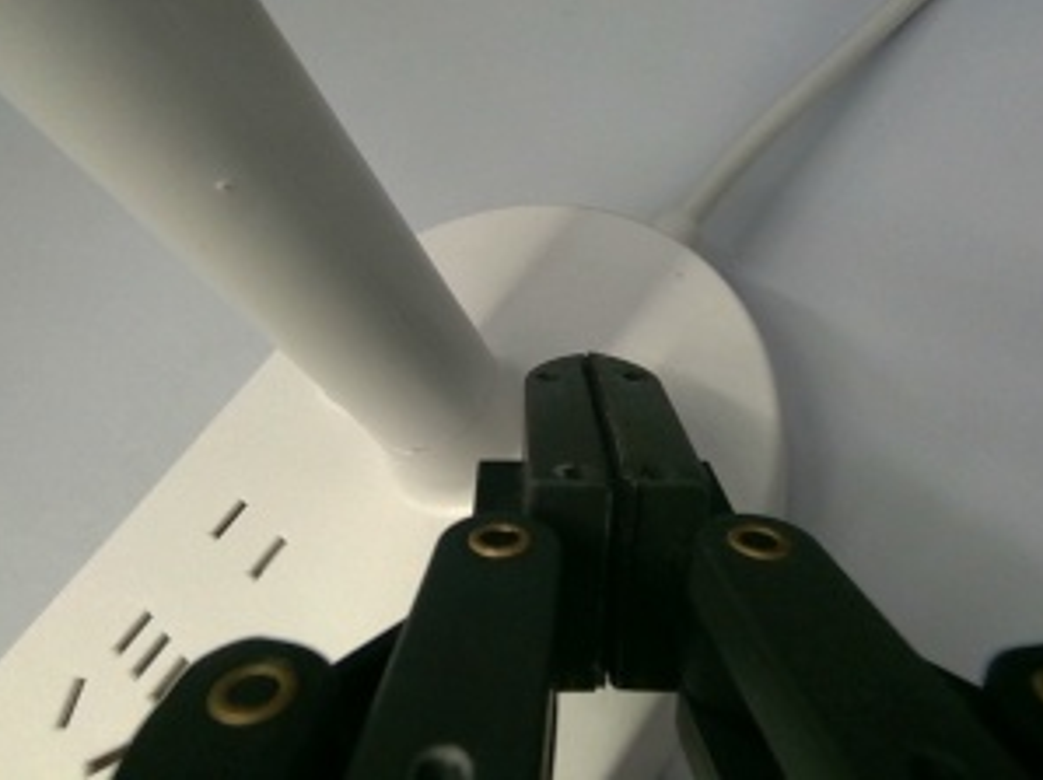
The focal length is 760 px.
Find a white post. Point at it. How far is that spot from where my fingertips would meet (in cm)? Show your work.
Where the fingertips would meet: at (566, 404), depth ~ 11.2 cm
White post: at (117, 36), depth ~ 5.8 cm
Ahead = object depth - fingertip depth = 5.8 - 11.2 = -5.4 cm
Right of the fingertips ~ -3.9 cm
Down from the fingertips ~ -3.1 cm
Distance = sqrt(ahead**2 + right**2 + down**2) = sqrt((-5.4)**2 + (-3.9)**2 + (-3.1)**2) = 7.3 cm
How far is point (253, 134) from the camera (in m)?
0.07
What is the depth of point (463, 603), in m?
0.06
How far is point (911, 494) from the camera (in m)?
0.13
